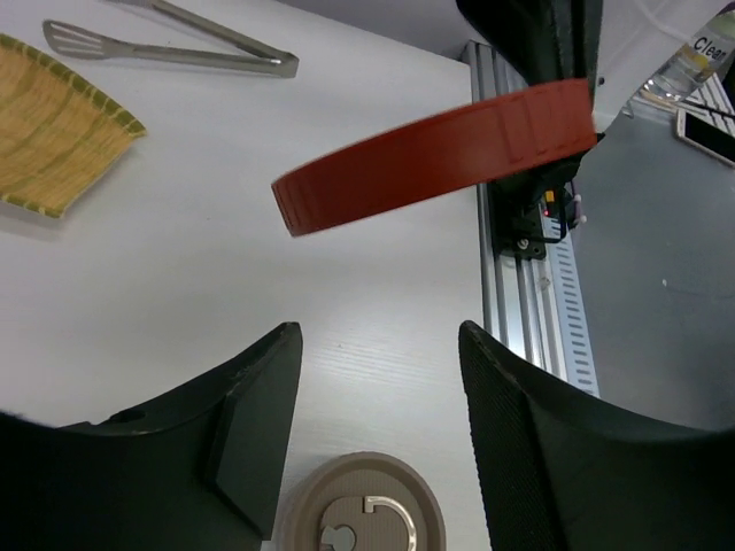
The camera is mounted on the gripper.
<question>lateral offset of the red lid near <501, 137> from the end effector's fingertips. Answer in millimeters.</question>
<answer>About 31 mm to the right.</answer>
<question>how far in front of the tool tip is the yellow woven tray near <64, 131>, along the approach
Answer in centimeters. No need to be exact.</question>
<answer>Close to 30 cm.</answer>
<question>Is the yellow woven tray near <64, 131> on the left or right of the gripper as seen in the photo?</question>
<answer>It's left for the yellow woven tray near <64, 131>.</answer>
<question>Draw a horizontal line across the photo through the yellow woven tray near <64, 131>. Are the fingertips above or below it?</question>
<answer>In the photo, the fingertips are below the yellow woven tray near <64, 131>.</answer>
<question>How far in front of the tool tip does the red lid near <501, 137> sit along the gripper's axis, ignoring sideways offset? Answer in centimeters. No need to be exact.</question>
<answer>2 cm ahead.</answer>
